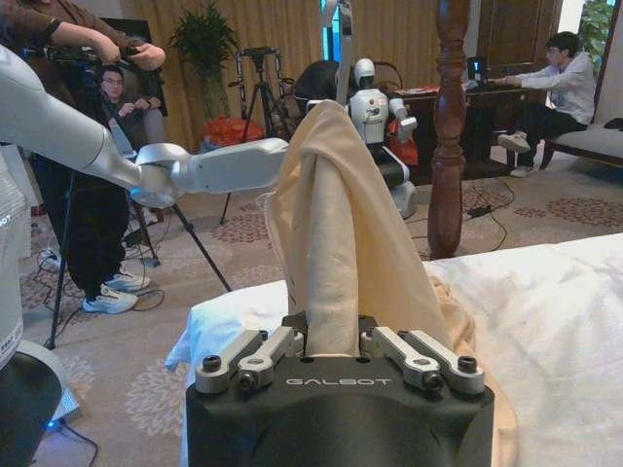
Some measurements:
Depth comparison of the point at (482,147) and the point at (204,173): the farther is the point at (482,147).
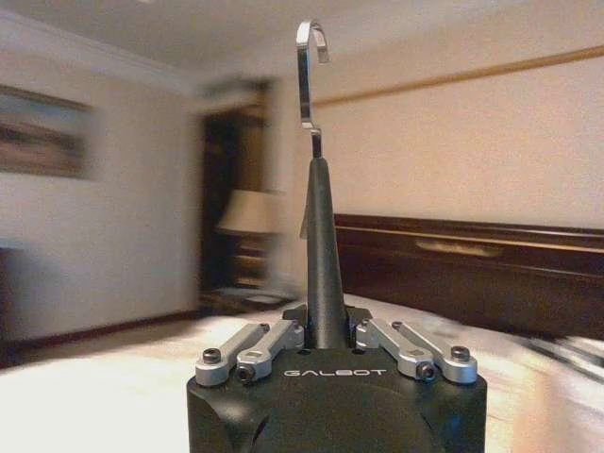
Depth comparison of the point at (518,67) and the point at (42,75): the farther is the point at (42,75).
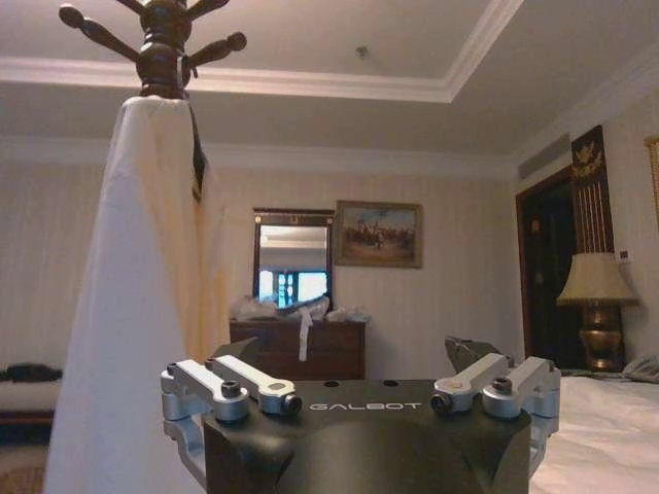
Depth comparison of the point at (394,16) and the point at (309,281): the farther is the point at (309,281).
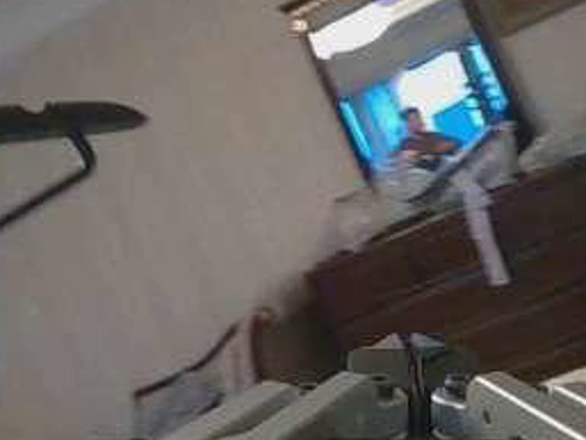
Depth comparison of the point at (144,144) and the dresser near (486,265): the farther is the point at (144,144).
